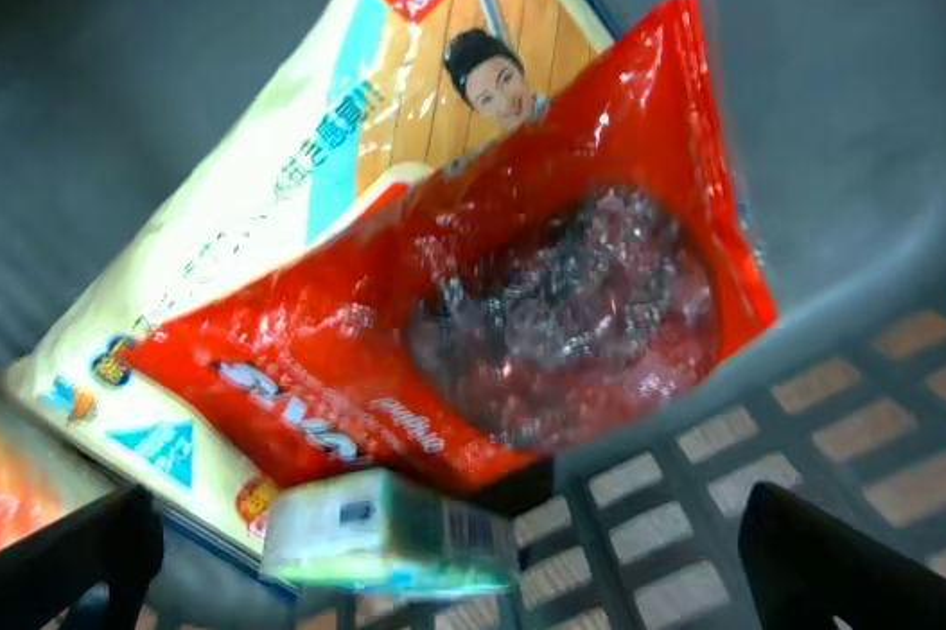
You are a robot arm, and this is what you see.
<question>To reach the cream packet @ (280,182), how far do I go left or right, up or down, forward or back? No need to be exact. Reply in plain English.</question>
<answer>Roughly 44mm to the left, 35mm up and 81mm forward.</answer>
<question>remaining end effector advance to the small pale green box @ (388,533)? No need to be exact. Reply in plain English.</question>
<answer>Close to 44mm.</answer>
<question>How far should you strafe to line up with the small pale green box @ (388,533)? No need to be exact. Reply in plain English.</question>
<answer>For the small pale green box @ (388,533): 17mm to the left.</answer>
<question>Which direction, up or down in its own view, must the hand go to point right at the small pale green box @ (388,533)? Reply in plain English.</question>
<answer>Move down in the image.</answer>
